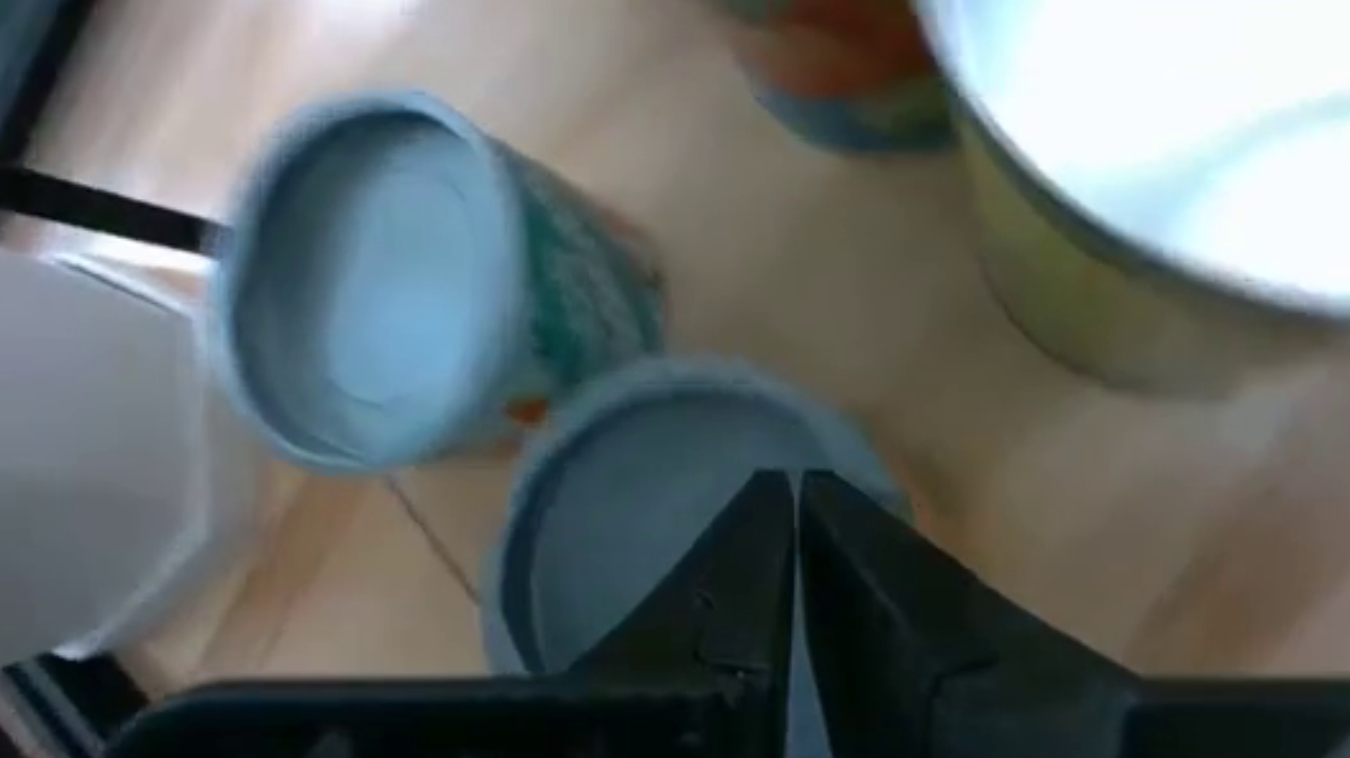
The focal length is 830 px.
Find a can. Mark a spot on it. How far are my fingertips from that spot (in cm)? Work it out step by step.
Where the fingertips would meet: pixel (797, 506), depth ≈ 11.0 cm
Can: pixel (436, 288), depth ≈ 14.6 cm
Ahead = object depth - fingertip depth = 14.6 - 11.0 = 3.6 cm
Right of the fingertips ≈ -6.0 cm
Down from the fingertips ≈ -3.2 cm
Total distance = √(ahead² + right² + down²) = √(3.6² + (-6.0)² + (-3.2)²) = 7.7 cm
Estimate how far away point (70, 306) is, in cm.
22.2
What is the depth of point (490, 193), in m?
0.142
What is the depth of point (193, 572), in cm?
26.3
